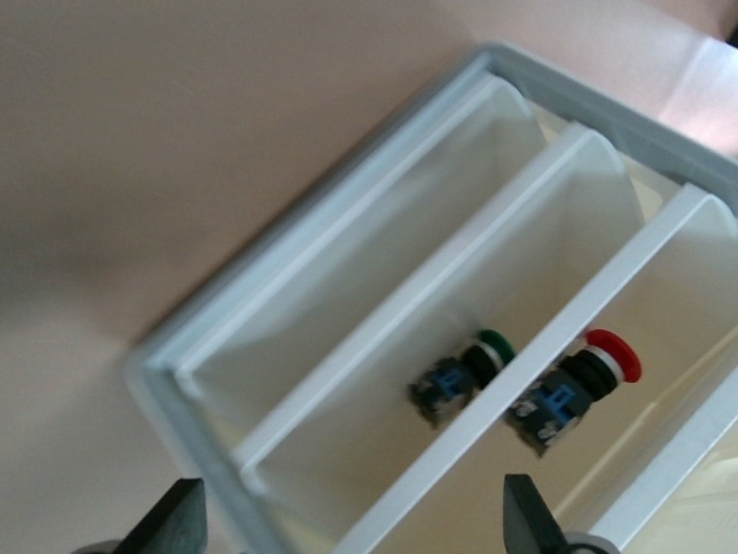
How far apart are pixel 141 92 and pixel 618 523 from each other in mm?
248

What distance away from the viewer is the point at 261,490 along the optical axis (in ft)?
0.782

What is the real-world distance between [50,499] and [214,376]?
144 mm

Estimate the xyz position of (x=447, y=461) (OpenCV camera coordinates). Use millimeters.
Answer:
(33, 77, 208)

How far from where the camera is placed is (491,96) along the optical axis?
0.960 ft

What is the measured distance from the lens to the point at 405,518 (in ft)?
0.706

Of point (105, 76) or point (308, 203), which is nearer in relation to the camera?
point (105, 76)

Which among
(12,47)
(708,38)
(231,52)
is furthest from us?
(708,38)

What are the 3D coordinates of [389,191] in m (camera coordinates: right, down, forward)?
(0.012, -0.050, 0.297)

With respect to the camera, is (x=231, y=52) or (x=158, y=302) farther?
(x=158, y=302)

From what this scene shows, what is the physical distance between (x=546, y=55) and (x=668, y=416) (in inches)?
10.18

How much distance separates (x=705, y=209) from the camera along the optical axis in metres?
0.242

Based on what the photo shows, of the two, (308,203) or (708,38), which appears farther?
(708,38)

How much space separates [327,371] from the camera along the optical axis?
24.9 cm

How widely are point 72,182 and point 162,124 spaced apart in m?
0.042

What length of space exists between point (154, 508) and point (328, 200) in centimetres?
18.9

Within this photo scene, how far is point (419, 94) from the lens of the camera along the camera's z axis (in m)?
0.300

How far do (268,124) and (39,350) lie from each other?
15.4 cm

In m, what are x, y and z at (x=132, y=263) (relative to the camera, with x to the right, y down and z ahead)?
(-0.114, -0.006, 0.248)

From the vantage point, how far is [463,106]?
0.955 ft

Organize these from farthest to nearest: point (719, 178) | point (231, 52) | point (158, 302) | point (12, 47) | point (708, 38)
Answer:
point (708, 38) → point (158, 302) → point (719, 178) → point (231, 52) → point (12, 47)

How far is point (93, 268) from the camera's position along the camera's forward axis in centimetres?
23.6

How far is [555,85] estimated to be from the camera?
27.1cm
